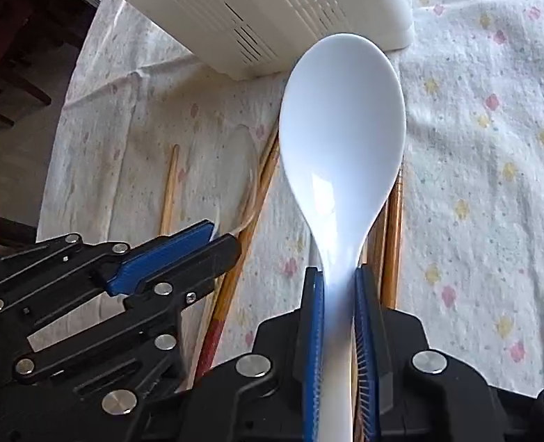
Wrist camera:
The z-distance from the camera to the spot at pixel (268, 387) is 0.080 m.
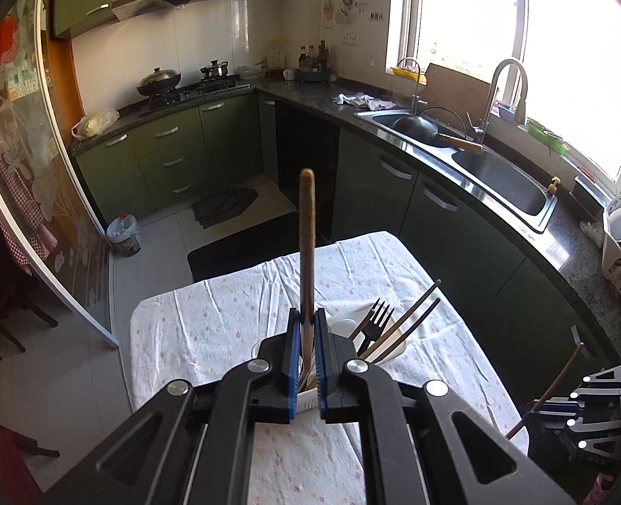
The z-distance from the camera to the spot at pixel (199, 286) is 0.456 m.
